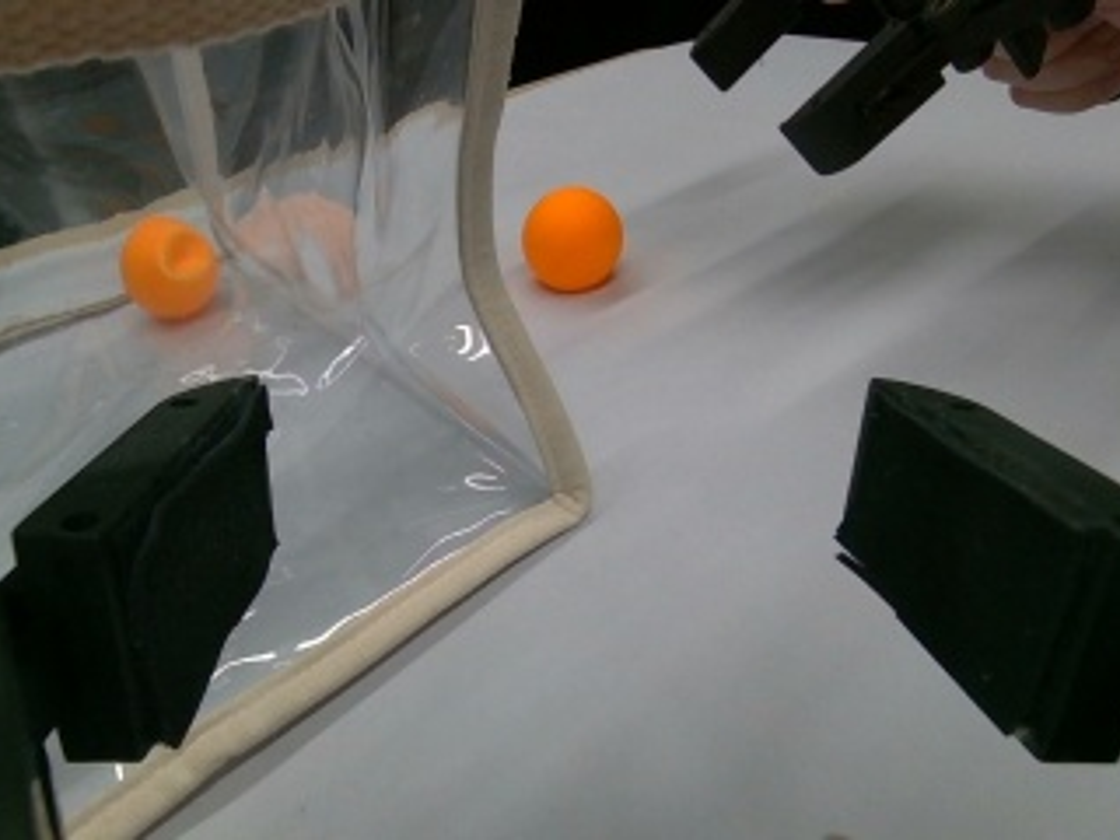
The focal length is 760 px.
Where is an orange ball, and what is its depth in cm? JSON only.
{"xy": [572, 225], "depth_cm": 28.9}
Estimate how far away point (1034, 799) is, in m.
0.139
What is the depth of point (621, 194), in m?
0.394
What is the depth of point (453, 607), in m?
0.186
